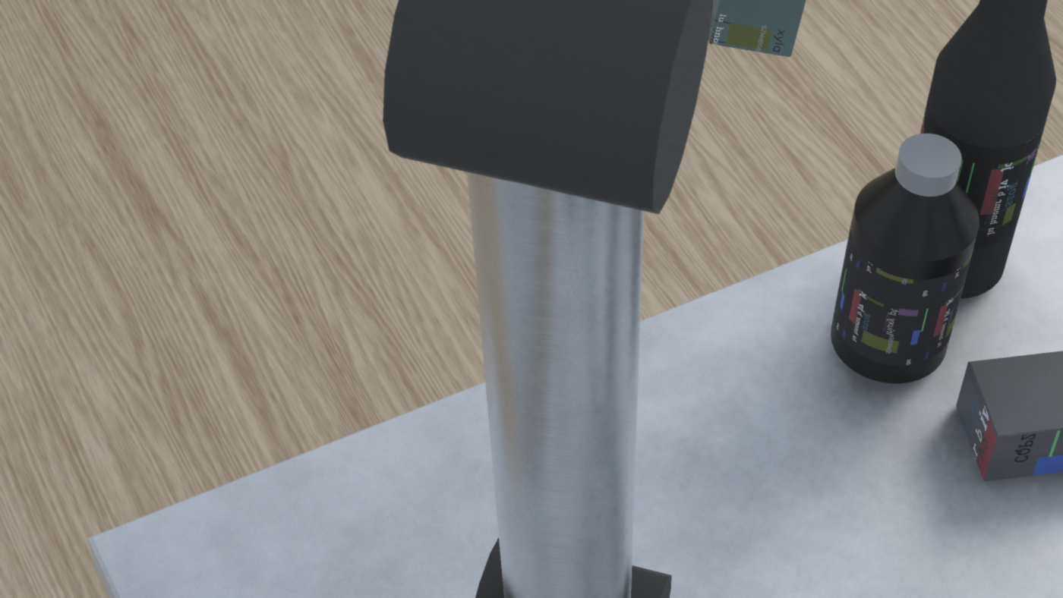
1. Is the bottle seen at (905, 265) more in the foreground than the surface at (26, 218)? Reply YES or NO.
YES
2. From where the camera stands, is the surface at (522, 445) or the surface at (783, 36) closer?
Looks like the surface at (522, 445).
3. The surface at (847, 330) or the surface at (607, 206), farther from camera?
The surface at (847, 330) lies farther out.
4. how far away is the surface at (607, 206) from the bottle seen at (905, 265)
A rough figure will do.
Just about 48 cm.
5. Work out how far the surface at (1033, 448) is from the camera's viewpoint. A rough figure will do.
It's about 103 cm away.
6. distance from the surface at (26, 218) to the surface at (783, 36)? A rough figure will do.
I get 151 cm.
